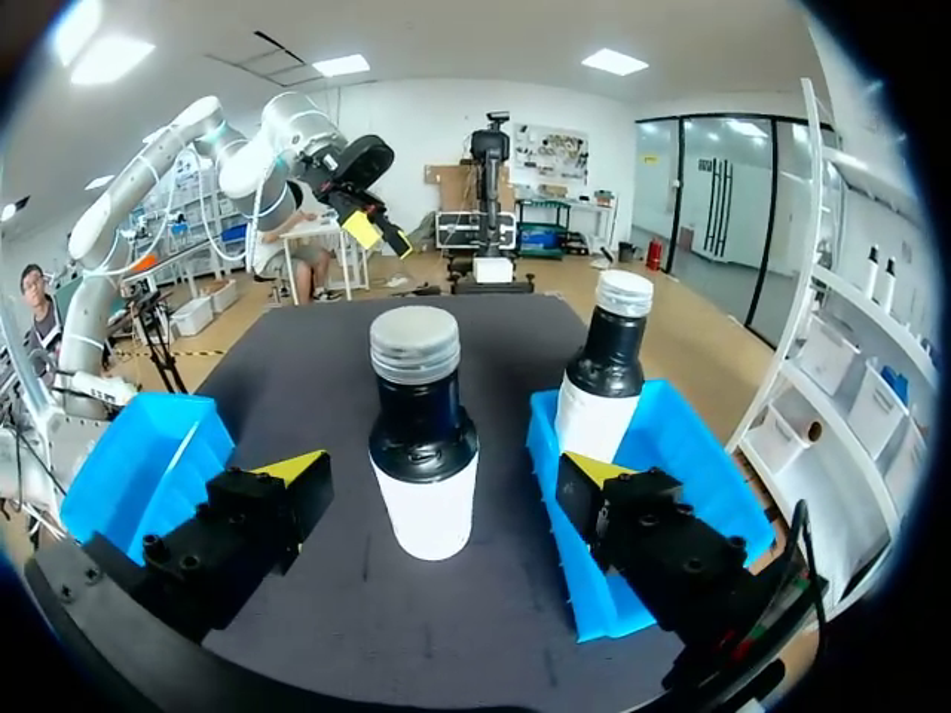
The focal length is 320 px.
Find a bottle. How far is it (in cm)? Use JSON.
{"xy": [424, 441], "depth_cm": 14.7}
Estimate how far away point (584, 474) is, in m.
0.086
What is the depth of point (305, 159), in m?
0.331
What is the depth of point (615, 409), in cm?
19.8
